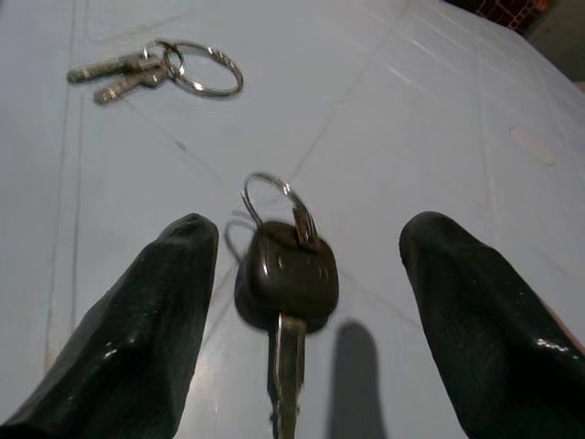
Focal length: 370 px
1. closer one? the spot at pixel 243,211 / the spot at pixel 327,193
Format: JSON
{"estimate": "spot at pixel 243,211"}
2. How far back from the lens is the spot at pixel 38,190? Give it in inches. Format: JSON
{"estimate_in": 4.3}
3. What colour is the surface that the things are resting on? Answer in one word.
White
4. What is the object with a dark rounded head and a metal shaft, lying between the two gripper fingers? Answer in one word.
Key
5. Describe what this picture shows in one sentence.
Two dark gripper fingers are on either side of a key with a dark head and a metal ring, with two small keys on another ring further back on a pale surface.
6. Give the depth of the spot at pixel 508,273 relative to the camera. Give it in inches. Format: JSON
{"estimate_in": 2.7}
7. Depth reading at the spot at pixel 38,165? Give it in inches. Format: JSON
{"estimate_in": 4.5}
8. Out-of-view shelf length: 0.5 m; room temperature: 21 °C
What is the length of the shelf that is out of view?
The out-of-view shelf is 0.5 m long.
